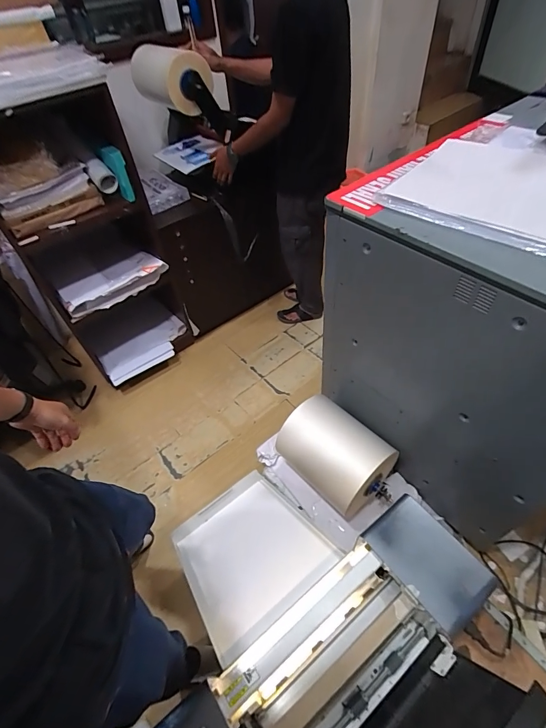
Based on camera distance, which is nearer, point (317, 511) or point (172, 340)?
point (317, 511)

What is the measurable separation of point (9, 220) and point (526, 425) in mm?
1663

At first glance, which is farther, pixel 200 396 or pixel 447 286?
pixel 200 396

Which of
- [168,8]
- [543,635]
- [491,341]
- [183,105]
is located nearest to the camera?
[491,341]

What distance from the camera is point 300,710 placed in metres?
0.578

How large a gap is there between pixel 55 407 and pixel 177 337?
133.9cm

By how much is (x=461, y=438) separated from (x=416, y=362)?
237mm

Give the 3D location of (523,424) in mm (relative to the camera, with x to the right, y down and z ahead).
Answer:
(558, 134, 806)

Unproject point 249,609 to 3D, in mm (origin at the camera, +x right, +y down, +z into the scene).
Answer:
(-56, 592, 871)

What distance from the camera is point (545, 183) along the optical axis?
0.821 meters

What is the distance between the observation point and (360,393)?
1.270 m

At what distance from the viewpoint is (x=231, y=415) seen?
1752mm

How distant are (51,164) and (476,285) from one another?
1.411 metres

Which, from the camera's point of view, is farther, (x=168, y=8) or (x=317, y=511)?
(x=168, y=8)

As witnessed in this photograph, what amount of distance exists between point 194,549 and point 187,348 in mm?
1169

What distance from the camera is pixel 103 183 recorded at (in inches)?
54.03

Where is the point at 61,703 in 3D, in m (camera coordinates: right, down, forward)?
(-0.214, 0.344, 0.367)

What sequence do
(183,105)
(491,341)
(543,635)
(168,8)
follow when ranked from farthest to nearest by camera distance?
(168,8) → (183,105) → (543,635) → (491,341)

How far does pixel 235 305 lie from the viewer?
7.235ft

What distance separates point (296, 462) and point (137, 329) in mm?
1248

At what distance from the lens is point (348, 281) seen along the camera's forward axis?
1.011 meters

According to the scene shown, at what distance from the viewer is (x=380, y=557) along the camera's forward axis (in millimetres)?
696

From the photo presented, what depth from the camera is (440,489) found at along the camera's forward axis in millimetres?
1220
